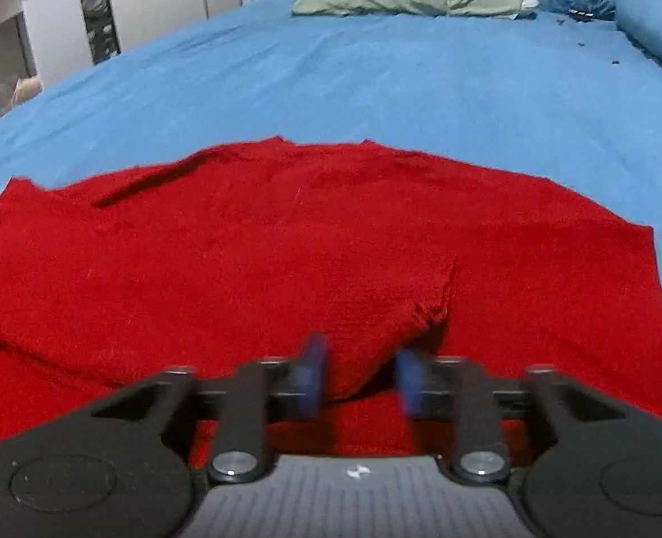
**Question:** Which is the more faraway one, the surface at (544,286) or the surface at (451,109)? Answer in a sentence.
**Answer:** Of the surface at (544,286) and the surface at (451,109), the more remote from the camera is the surface at (451,109).

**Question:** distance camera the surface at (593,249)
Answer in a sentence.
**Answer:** From the lens, the surface at (593,249) is about 17 cm away.

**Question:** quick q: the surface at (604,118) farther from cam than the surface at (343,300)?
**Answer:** Yes.

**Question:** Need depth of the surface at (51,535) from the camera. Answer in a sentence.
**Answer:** Looking through the camera, the surface at (51,535) is about 4 cm away.

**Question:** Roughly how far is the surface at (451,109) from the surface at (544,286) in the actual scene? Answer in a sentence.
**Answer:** The distance of the surface at (451,109) from the surface at (544,286) is about 29 cm.

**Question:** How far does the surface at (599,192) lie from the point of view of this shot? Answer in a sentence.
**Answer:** Relative to the camera, the surface at (599,192) sits at a depth of 24 cm.

